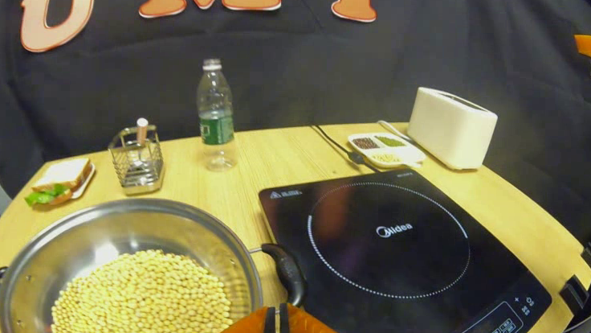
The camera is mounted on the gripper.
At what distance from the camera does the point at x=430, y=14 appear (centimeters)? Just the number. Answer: 58.5
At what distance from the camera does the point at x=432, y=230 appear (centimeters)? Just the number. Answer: 25.9
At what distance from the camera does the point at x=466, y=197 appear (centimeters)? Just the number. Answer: 40.3
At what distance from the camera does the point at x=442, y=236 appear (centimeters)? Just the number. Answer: 25.0
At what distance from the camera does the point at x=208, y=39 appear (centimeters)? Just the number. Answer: 57.6
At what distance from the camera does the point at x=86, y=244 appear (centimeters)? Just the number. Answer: 22.1
